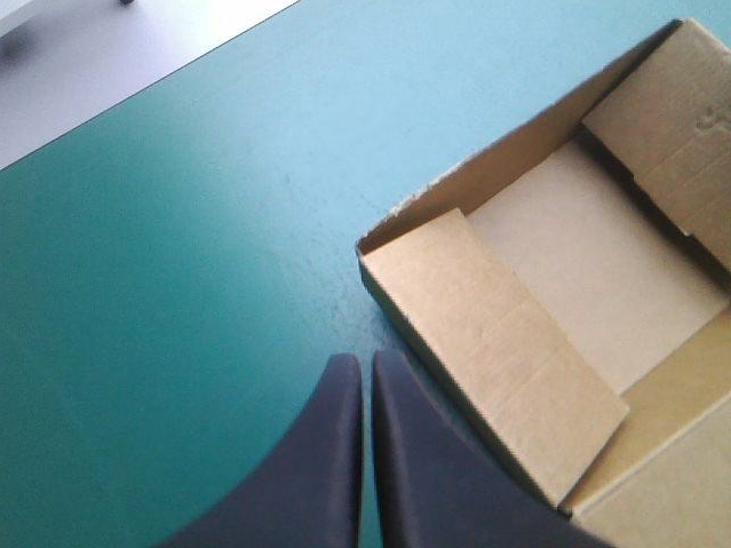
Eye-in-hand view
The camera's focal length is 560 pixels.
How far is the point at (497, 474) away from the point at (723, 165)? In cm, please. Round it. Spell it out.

Thirty-nine centimetres

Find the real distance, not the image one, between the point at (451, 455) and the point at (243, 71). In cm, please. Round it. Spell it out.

Fifty-eight centimetres

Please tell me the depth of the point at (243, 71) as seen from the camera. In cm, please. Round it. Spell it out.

Fifty-nine centimetres

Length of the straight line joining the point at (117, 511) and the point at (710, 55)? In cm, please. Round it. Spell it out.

Fifty-three centimetres

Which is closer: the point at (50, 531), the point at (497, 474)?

The point at (497, 474)

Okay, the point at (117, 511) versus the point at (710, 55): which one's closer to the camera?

The point at (710, 55)

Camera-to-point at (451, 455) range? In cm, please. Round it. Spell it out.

Eight centimetres

